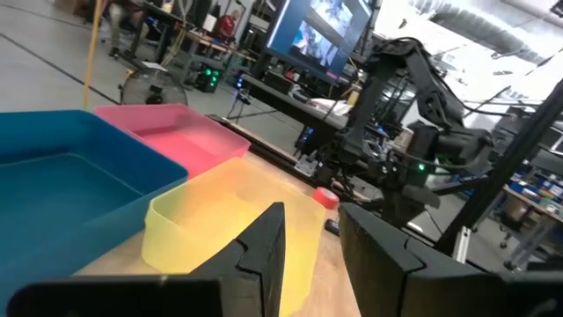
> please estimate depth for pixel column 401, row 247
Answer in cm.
6.8 cm
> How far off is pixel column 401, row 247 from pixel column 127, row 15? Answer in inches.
201.1 in
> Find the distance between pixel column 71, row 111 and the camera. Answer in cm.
37.8 cm
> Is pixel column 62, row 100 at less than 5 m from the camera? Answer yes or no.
yes
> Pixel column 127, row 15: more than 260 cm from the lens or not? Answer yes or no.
yes
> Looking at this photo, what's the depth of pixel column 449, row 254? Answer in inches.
28.0 in
